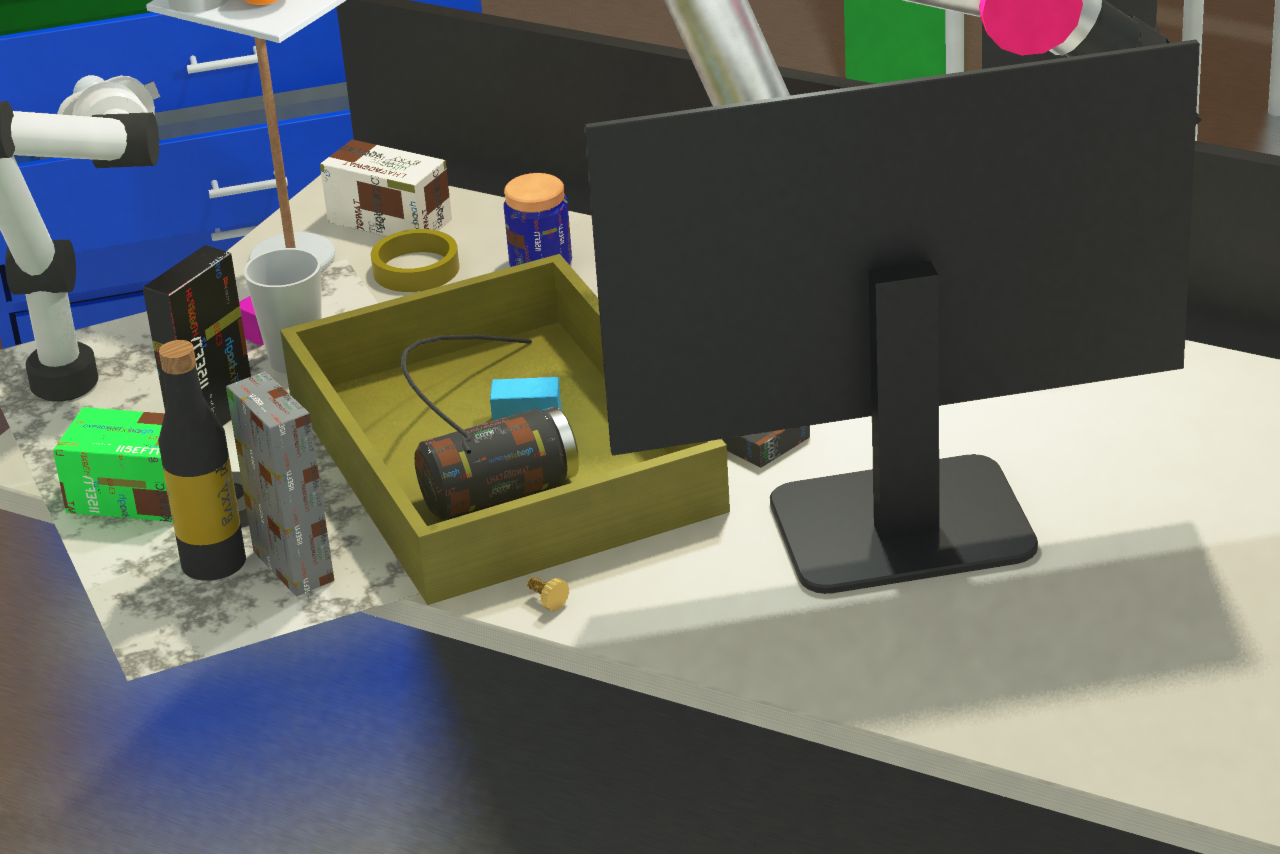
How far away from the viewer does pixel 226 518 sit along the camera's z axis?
8.592 feet

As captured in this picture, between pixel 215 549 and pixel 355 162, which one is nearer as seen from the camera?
pixel 215 549

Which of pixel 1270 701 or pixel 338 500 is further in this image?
pixel 338 500

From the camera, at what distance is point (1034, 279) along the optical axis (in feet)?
8.284

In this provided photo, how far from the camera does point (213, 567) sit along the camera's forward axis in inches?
103.80

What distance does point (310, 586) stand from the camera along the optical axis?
2618mm

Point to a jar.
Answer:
(496, 461)

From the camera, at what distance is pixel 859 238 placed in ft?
8.106

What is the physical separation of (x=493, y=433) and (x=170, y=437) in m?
0.302

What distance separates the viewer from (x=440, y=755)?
3399 millimetres

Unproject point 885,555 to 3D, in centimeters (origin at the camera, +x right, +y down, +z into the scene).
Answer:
(22.0, 11.5, 259.6)

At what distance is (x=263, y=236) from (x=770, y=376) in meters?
0.851

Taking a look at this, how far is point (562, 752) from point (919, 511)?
2.984 ft

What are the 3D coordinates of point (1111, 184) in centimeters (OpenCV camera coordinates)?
(40.5, -20.8, 248.7)

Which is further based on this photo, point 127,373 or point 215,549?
point 127,373

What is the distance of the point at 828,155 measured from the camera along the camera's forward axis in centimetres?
242.2

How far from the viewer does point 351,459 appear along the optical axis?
272.0 cm

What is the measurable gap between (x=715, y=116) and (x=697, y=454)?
377 millimetres
